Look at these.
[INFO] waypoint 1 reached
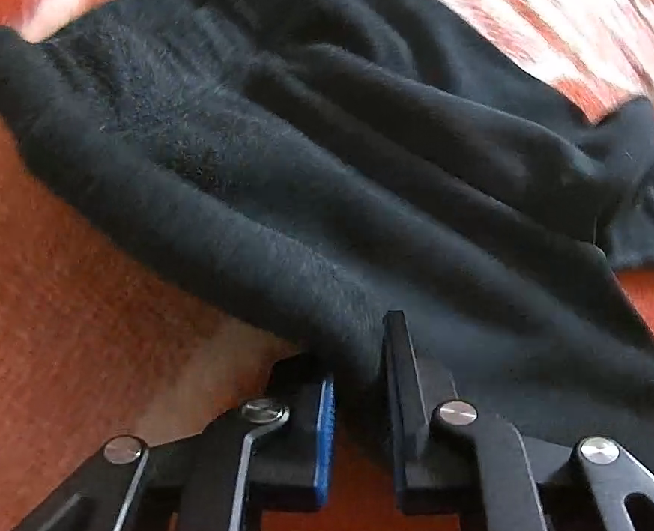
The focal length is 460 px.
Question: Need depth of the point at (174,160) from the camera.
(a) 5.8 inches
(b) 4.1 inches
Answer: (a) 5.8 inches

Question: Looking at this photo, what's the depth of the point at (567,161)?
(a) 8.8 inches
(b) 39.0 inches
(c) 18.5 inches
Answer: (a) 8.8 inches

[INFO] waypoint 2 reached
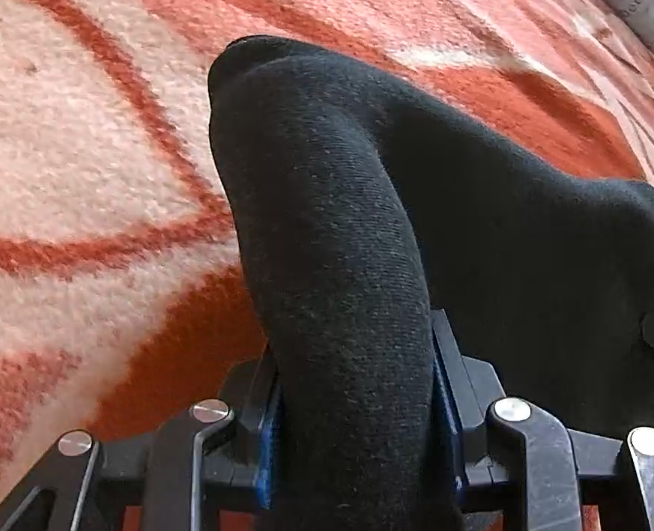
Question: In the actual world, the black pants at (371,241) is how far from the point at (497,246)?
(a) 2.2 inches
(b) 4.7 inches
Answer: (a) 2.2 inches

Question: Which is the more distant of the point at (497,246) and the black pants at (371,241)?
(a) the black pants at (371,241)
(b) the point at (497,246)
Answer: (b) the point at (497,246)

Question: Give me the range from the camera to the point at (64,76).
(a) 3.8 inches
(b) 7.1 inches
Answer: (b) 7.1 inches

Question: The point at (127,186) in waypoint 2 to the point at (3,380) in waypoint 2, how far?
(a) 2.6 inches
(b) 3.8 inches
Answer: (b) 3.8 inches

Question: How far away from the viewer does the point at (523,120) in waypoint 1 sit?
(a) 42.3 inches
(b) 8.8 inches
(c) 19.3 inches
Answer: (b) 8.8 inches

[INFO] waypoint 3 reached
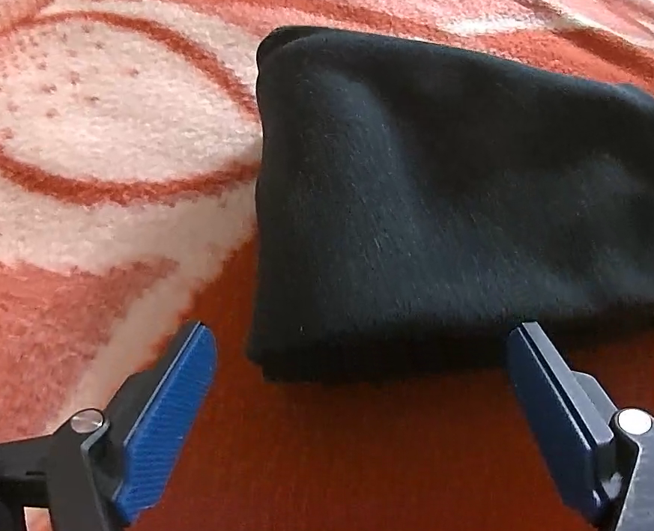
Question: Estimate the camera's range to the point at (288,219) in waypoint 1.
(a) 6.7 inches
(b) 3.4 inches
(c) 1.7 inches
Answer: (a) 6.7 inches

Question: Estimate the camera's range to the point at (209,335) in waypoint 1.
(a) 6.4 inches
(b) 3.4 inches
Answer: (a) 6.4 inches

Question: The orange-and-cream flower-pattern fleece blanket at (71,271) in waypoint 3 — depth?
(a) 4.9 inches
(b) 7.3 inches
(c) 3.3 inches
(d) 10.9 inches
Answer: (b) 7.3 inches

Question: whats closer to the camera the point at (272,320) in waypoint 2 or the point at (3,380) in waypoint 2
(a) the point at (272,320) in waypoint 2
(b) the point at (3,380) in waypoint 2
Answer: (a) the point at (272,320) in waypoint 2

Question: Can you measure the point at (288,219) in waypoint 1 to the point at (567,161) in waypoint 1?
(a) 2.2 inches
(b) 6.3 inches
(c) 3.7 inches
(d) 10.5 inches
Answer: (b) 6.3 inches

